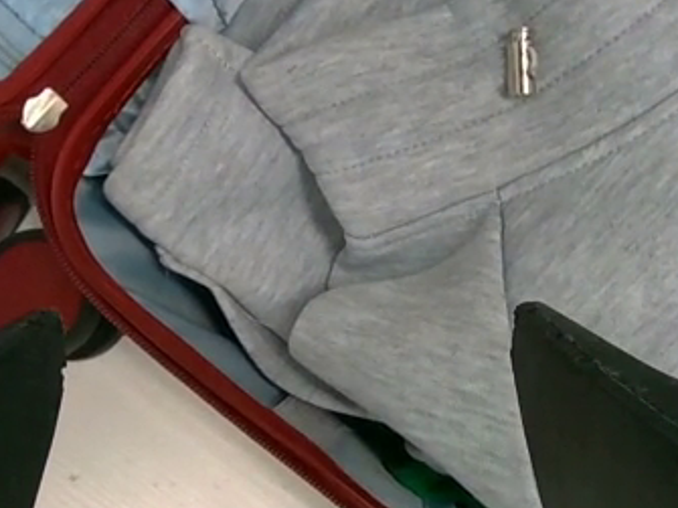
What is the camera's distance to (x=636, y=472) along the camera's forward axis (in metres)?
0.093

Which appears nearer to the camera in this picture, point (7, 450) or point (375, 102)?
point (7, 450)

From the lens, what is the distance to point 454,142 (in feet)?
0.899

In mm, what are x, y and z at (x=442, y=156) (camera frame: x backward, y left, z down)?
(-274, -35, -33)

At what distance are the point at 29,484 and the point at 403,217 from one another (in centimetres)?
17.2

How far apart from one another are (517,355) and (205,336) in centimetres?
15.9

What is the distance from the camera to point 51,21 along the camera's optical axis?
0.266 meters

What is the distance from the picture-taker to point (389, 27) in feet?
0.909

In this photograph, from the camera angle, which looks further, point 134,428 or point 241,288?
point 134,428

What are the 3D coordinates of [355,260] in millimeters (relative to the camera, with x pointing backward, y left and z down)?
(-286, -6, 2)

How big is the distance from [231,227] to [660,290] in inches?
5.68

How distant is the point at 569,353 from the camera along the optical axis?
0.383 ft

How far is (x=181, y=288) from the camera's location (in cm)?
29.4

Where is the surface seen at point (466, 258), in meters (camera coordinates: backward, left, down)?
(-0.269, -0.042, 0.001)

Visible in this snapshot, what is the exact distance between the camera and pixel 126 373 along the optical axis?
379mm

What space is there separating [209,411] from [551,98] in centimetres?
21.5

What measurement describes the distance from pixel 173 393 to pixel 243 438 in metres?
0.040

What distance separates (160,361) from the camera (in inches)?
10.43

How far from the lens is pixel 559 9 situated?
0.265m

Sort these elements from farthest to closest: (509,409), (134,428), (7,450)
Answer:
1. (134,428)
2. (509,409)
3. (7,450)

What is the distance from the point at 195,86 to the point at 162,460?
19.6 centimetres

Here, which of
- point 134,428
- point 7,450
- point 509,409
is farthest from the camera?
point 134,428
